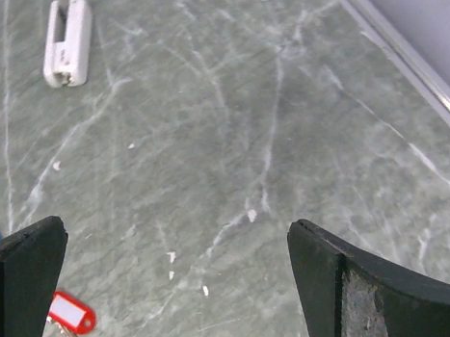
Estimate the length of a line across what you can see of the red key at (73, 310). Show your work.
Actual size ≈ 2.6 cm
Endpoints: (62, 328), (80, 301)
Size in the image = √((80 - 62)² + (328 - 301)²) = 32 px
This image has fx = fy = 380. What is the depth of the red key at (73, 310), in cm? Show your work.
Distance = focal length · actual size / size in the image = 380 · 2.6 / 32 = 30.9 cm
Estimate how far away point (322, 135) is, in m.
0.349
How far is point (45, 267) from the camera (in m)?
0.131
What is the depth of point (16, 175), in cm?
37.4
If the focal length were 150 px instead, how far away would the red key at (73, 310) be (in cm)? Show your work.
Distance = focal length · actual size / size in the image = 150 · 2.6 / 32 = 12.2 cm
